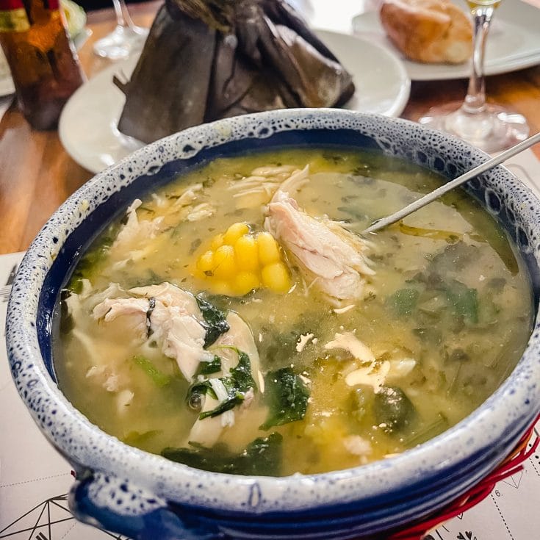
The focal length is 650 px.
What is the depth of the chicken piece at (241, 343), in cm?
22.6
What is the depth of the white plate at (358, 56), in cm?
42.4
